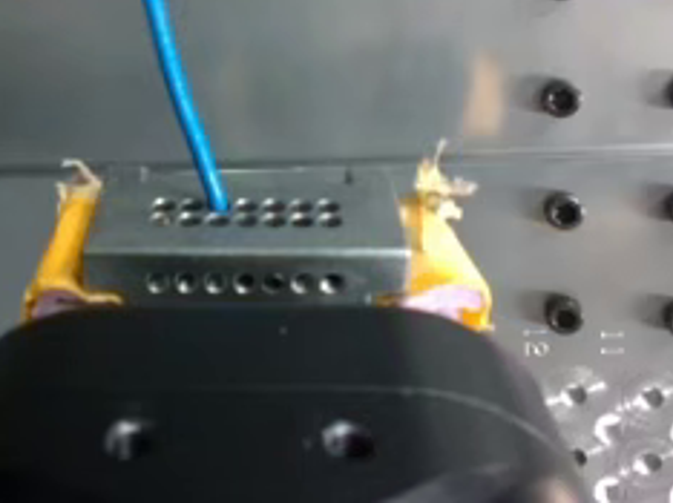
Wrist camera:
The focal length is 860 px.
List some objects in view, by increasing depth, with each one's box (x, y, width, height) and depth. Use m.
black socket screw: [541, 80, 43, 38], 0.224 m
black socket screw: [544, 193, 43, 37], 0.231 m
black socket screw: [544, 293, 40, 40], 0.238 m

